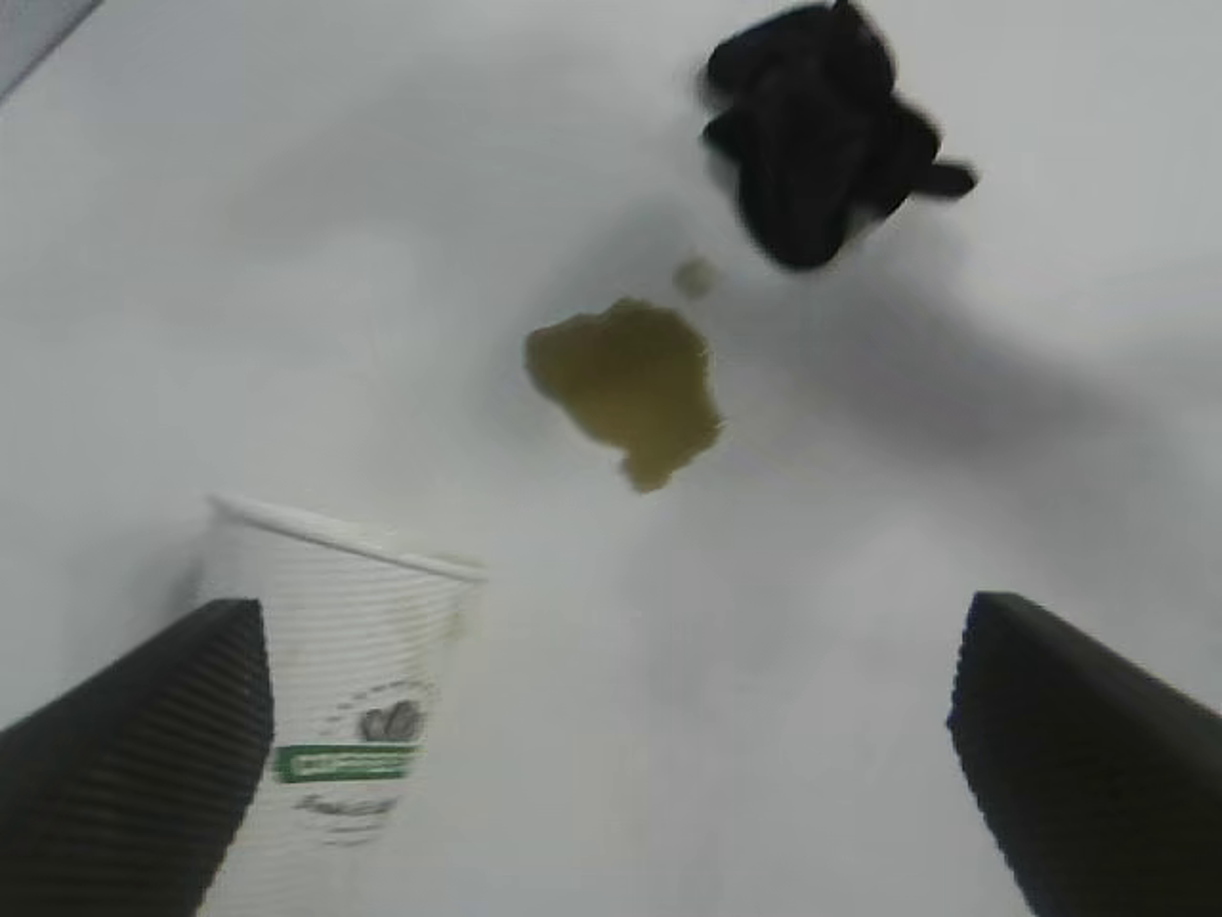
### What width must the gripper clear to close on the stain located at (x=625, y=371)? A rough figure will do.
about 3 inches

